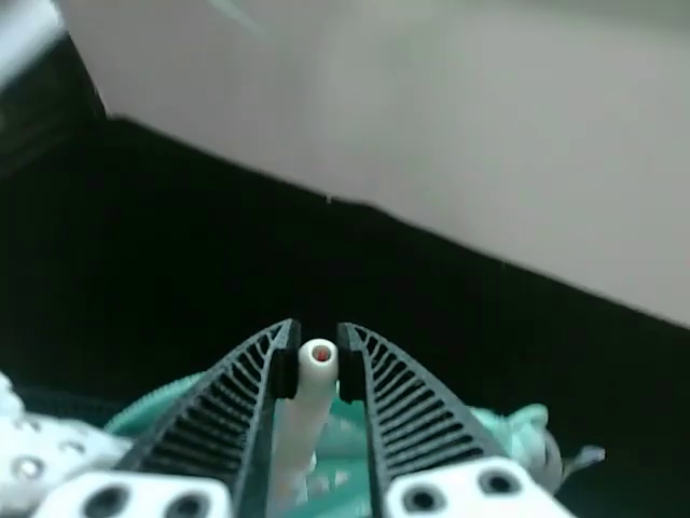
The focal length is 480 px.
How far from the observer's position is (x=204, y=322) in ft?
1.351

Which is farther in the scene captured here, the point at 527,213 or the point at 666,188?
the point at 527,213

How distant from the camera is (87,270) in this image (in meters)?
0.459

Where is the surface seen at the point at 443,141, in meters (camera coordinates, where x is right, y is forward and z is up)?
(0.071, 0.396, 0.096)

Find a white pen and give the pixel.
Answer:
(304, 414)

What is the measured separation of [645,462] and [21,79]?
27.92 inches

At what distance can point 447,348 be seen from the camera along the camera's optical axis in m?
0.385

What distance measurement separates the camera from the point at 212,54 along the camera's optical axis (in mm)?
473

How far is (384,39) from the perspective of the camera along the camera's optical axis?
0.353m

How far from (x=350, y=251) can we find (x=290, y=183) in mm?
132

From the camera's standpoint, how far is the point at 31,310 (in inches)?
16.94

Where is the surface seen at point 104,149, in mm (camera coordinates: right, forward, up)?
(-305, 591, 133)

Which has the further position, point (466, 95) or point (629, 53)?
point (466, 95)

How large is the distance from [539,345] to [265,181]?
0.327m

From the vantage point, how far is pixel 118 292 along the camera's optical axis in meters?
0.438

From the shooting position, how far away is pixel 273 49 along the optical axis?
42.4cm

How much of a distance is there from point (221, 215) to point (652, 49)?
0.390 meters
